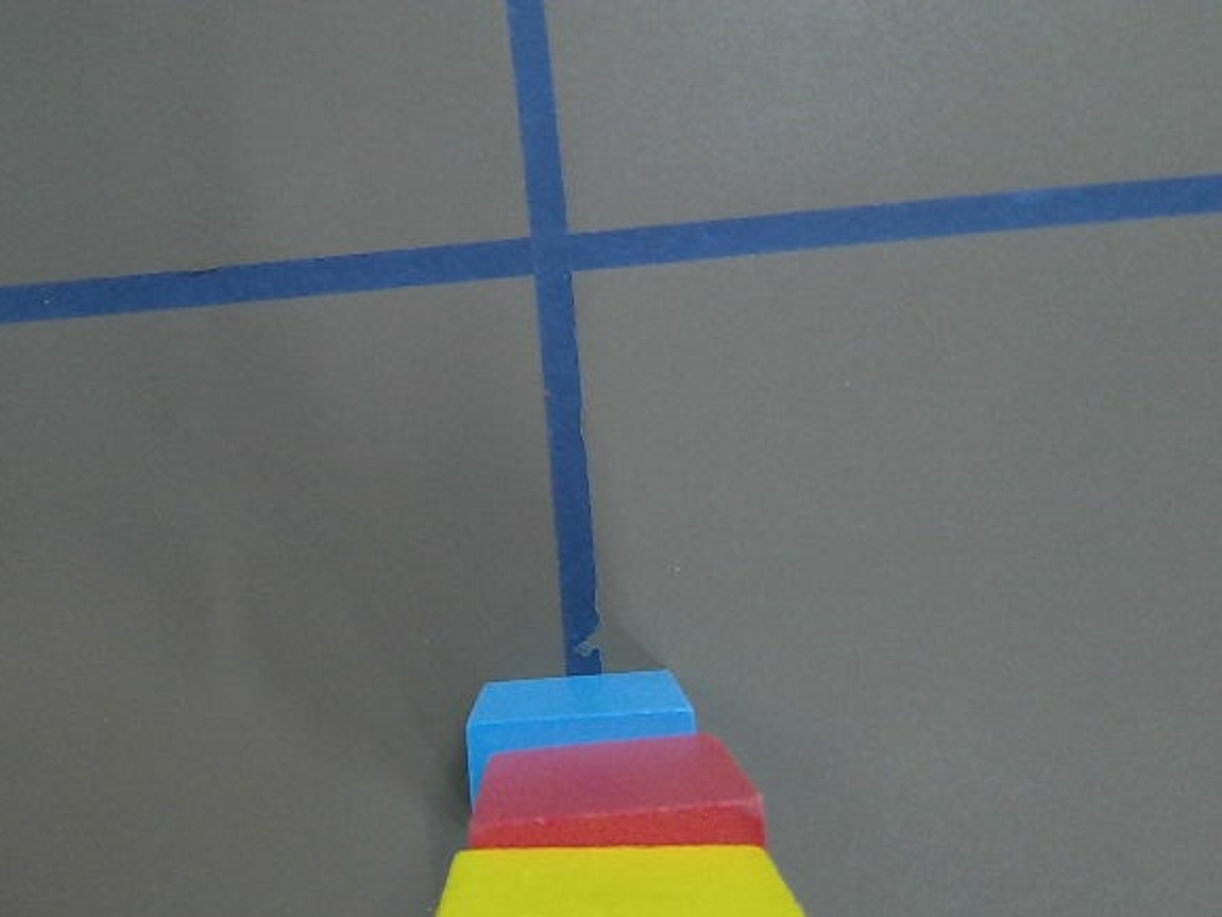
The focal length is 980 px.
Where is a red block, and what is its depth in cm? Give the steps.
Position in the image: (655, 788)
Opposite edges: (480, 792), (754, 788)
Apparent size = sqrt((754 - 480)^2 + (792 - 788)^2) = 274 px
Actual size: about 4.9 cm
Distance from the camera = focal length * actual size / apparent size = 980 * 4.9 / 274 = 17.5 cm
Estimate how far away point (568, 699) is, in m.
0.228
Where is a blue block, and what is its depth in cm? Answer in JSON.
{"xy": [598, 708], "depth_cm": 21.7}
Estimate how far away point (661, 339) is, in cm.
26.0
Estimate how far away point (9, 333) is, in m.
0.265
